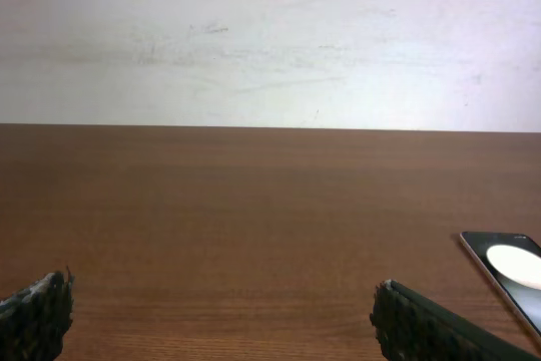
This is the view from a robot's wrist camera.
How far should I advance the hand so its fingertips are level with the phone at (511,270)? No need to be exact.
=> 17cm
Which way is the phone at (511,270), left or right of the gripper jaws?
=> right
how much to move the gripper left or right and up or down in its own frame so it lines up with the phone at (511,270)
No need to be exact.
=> right by 27cm, down by 14cm
